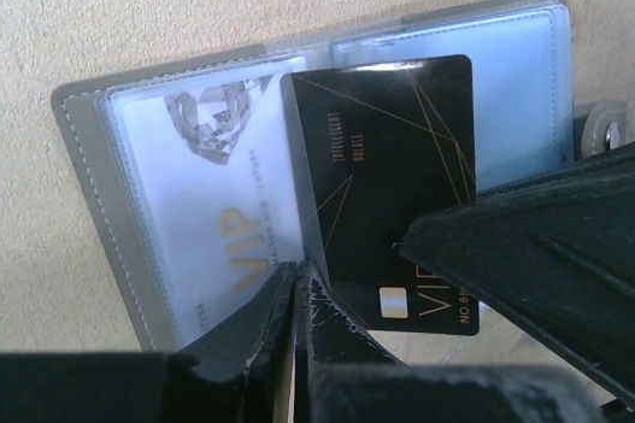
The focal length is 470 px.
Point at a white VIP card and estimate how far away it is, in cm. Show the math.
Position in the image: (203, 140)
Edge pixels: (141, 220), (294, 190)
Size in the image = sqrt((294 - 141)**2 + (220 - 190)**2) = 156 px
Actual size ~ 4.6 cm
Depth = focal length * actual size / size in the image = 470 * 4.6 / 156 = 13.9 cm
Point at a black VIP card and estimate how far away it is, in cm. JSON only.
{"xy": [387, 127], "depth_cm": 13.5}
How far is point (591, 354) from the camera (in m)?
0.12
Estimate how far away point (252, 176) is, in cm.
14.0
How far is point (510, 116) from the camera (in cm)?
14.6
